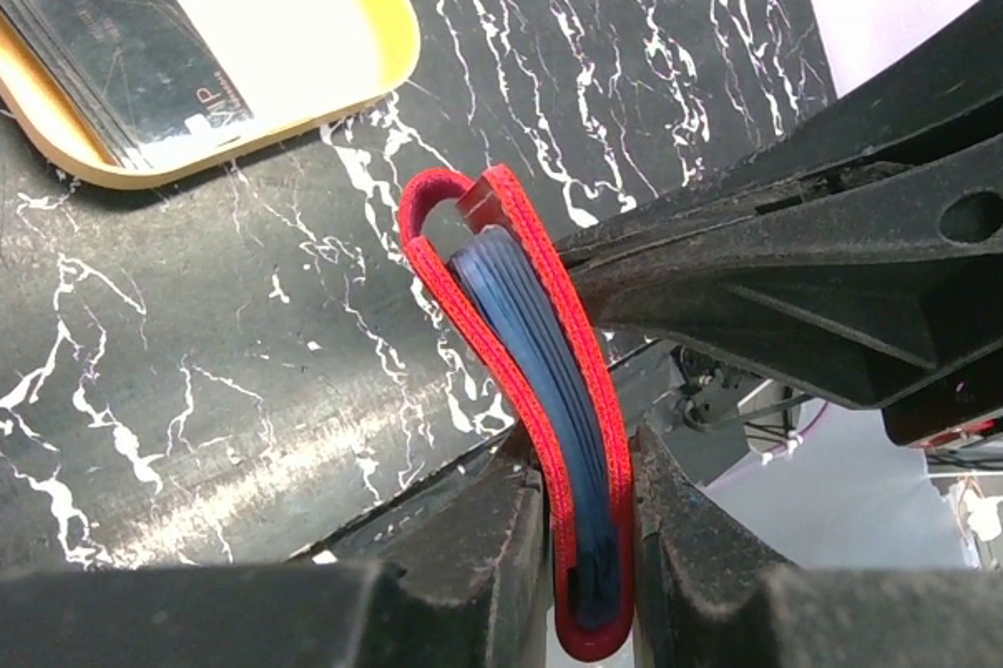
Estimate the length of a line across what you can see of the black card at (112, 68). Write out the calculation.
True size ≈ 6.3 cm
Opposite edges: (70, 99), (187, 17)
Size in pixels = √((187 − 70)² + (99 − 17)²) = 143 px
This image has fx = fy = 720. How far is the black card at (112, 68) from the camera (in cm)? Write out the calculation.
Depth = focal length × true size / size in pixels = 720 × 6.3 / 143 = 31.7 cm
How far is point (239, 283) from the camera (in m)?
0.368
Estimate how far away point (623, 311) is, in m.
0.145
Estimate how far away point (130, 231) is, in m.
0.337
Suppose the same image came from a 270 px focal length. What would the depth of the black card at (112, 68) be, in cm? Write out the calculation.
Depth = focal length × true size / size in pixels = 270 × 6.3 / 143 = 11.9 cm
